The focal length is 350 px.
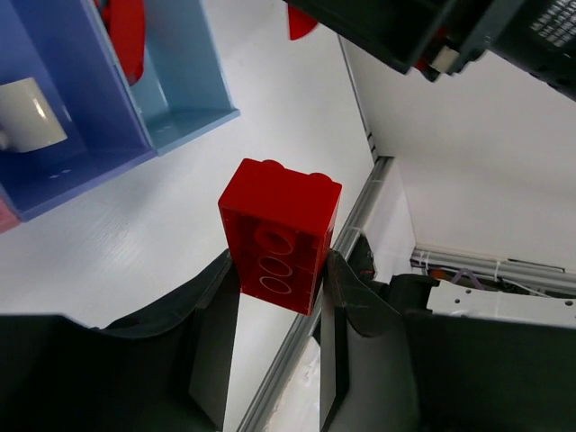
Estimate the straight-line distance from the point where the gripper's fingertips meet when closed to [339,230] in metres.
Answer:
0.421

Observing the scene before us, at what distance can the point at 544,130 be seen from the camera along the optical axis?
51.3 centimetres

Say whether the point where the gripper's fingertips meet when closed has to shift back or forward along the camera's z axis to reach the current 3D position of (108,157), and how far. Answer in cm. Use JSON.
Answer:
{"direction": "forward", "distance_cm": 5.6}

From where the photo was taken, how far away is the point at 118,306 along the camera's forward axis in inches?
10.62

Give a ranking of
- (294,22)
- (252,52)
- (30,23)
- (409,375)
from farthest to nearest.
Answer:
(252,52), (30,23), (294,22), (409,375)

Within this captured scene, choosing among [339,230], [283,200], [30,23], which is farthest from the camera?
[339,230]

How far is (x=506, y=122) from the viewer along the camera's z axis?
0.532 metres

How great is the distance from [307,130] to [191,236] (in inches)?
8.59

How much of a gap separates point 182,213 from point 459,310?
346 millimetres

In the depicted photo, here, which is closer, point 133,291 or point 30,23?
point 30,23

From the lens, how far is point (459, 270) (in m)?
0.813

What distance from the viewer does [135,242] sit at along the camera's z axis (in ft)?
0.906

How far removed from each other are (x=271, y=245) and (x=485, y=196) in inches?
26.13

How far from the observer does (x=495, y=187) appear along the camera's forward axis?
63.1 centimetres

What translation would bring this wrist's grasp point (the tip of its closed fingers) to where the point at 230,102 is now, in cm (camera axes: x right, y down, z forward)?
(-3.4, -9.9, 9.7)

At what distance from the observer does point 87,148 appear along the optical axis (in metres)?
0.235

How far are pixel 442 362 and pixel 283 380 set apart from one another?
0.472 meters

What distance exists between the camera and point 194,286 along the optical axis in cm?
10.1

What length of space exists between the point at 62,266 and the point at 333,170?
374 millimetres

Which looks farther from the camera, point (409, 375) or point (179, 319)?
point (179, 319)

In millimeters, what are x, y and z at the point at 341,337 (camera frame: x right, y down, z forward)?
(10, 22, 66)

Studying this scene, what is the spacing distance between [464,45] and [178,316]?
141 millimetres

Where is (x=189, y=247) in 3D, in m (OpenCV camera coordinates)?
(-0.089, 0.025, 0.320)

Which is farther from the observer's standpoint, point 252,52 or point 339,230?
point 339,230

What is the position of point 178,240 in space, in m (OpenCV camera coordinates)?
(-0.096, 0.019, 0.309)

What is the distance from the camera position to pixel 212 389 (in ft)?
0.328

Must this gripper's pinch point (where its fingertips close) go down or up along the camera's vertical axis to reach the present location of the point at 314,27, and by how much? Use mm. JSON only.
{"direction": "up", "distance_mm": 103}
